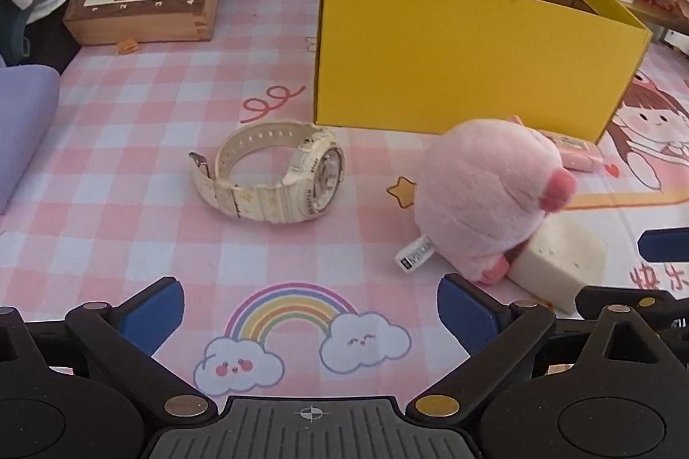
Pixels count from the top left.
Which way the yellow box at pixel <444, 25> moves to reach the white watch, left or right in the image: left.
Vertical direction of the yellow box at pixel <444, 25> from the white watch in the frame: up
